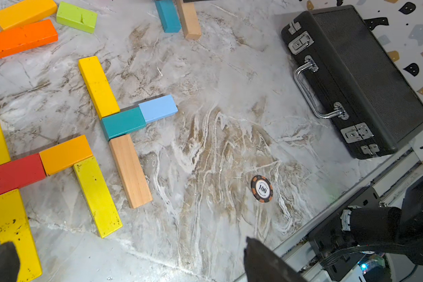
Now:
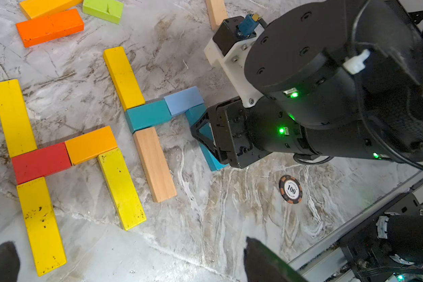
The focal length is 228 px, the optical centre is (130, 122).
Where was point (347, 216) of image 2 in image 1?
[315, 211]
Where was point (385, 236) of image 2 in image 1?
[349, 228]
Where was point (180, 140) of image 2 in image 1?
[155, 146]
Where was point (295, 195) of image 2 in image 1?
[266, 194]
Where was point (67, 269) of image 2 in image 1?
[44, 280]
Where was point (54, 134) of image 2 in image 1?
[29, 145]
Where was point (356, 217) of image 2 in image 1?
[323, 212]
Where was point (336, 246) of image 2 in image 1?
[305, 241]
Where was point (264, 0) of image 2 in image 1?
[234, 9]
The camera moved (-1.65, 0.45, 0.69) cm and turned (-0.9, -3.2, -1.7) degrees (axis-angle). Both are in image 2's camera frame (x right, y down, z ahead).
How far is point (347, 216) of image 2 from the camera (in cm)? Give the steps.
In image 1: (315, 211)
Lens distortion: small, but non-square pixels can throw off triangulation
Estimated depth ~ 36.2 cm
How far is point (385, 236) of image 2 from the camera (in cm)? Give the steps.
In image 1: (349, 228)
Lens distortion: small, but non-square pixels can throw off triangulation
Estimated depth ~ 34.6 cm
